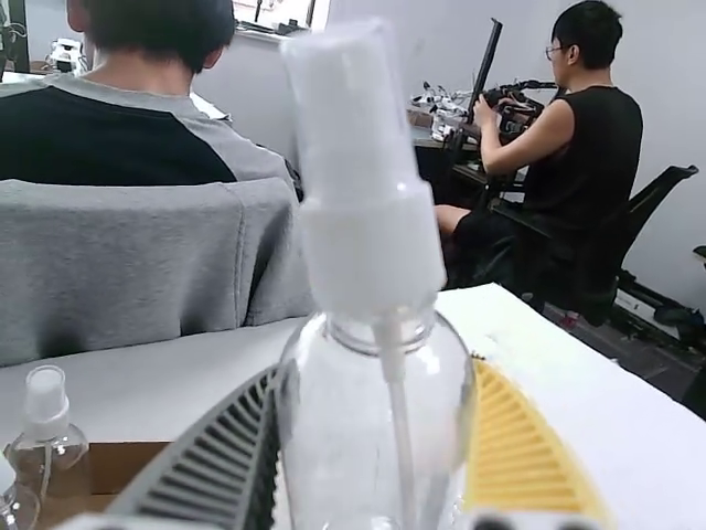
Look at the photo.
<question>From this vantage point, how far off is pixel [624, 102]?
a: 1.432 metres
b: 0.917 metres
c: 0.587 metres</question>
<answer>a</answer>
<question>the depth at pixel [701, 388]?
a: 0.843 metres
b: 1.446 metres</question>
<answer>b</answer>
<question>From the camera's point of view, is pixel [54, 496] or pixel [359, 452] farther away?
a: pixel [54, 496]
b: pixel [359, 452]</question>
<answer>a</answer>
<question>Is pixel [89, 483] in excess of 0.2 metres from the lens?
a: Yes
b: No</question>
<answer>a</answer>
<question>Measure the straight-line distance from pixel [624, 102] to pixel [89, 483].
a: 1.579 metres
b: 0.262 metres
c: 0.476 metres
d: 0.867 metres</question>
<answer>a</answer>
